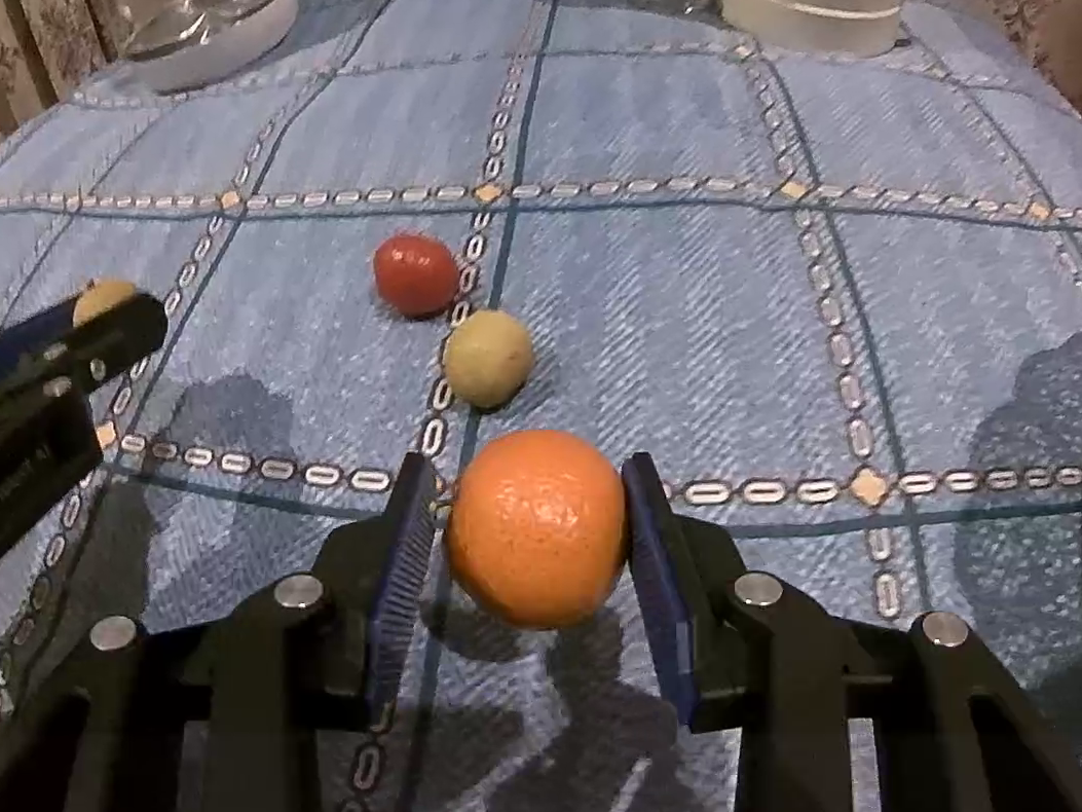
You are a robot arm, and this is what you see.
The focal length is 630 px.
Operator: Towing the red tomato at column 417, row 278 and the large orange at column 537, row 519 away from the lens together, is the large orange at column 537, row 519 the trailing one?
Robot: yes
Operator: A rangefinder aimed at the red tomato at column 417, row 278 accidentally measured the large orange at column 537, row 519 instead. Is the resulting reading for the red tomato at column 417, row 278 too high or too low?
Robot: too low
Operator: If y counts upward from the bottom of the image, does min(y of the red tomato at column 417, row 278, y of the large orange at column 537, row 519) equal the y of the red tomato at column 417, row 278?
Robot: no
